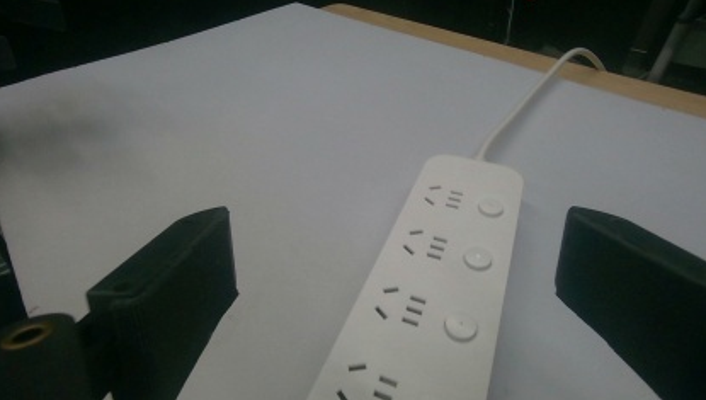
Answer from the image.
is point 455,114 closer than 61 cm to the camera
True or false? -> true
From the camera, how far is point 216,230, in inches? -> 3.3 in from the camera.
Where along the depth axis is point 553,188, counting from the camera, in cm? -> I'd say 28.2 cm.
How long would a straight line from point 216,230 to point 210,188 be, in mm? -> Best guess: 236 mm.
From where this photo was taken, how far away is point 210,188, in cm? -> Somewhere near 30.2 cm.
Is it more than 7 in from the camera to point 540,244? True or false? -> true
